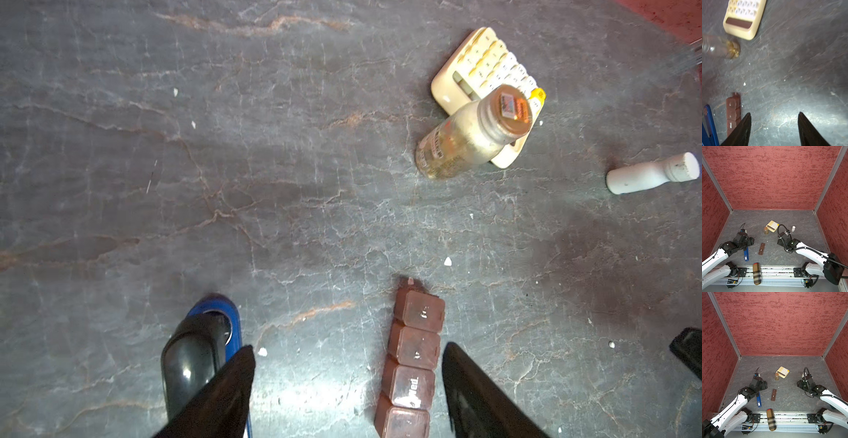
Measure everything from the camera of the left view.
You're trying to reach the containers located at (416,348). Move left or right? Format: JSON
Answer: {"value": "right"}
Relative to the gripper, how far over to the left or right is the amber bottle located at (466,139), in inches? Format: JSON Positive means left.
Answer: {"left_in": -3.9}
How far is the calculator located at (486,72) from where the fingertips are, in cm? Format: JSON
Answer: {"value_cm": 32.5}
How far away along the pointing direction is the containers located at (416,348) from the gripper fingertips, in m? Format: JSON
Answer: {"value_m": 0.080}
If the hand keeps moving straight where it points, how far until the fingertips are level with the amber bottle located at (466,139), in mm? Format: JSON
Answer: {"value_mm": 145}
